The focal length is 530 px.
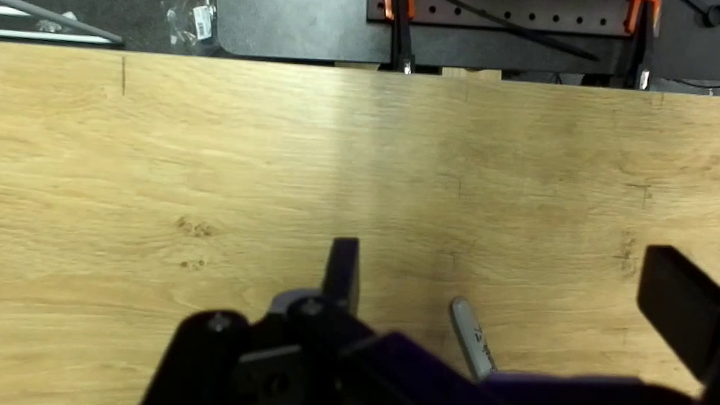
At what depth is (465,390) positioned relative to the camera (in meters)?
0.083

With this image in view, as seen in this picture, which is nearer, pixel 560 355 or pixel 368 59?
pixel 560 355

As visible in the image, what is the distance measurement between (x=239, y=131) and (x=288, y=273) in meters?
0.108

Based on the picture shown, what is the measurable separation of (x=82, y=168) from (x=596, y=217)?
37.7cm

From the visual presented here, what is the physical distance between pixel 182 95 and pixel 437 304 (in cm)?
23.9

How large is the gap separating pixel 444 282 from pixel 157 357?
0.723 ft

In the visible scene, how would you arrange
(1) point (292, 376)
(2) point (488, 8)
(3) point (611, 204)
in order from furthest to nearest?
1. (2) point (488, 8)
2. (3) point (611, 204)
3. (1) point (292, 376)

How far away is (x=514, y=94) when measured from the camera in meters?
0.385

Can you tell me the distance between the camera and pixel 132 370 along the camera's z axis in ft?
1.299

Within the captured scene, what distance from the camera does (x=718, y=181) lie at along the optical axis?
0.408 meters

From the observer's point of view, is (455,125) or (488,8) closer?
(455,125)

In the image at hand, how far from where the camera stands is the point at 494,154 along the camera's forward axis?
39.1 centimetres

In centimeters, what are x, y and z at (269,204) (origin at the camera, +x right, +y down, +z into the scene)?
(-6.5, 0.1, 38.4)

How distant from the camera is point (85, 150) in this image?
1.211 ft

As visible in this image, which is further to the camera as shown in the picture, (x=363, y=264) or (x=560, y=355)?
(x=560, y=355)

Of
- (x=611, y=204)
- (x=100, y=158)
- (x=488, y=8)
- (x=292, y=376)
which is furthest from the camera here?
(x=488, y=8)

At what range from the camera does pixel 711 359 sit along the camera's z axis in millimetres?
120

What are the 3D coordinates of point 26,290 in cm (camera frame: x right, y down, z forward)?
(-23.2, 6.2, 38.1)

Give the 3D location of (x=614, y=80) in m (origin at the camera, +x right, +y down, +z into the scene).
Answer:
(0.272, -0.130, 0.553)

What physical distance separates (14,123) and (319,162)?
20.1 centimetres

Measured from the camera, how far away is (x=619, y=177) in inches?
15.78

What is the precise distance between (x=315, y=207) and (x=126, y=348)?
0.564 ft

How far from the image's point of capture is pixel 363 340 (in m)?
0.098
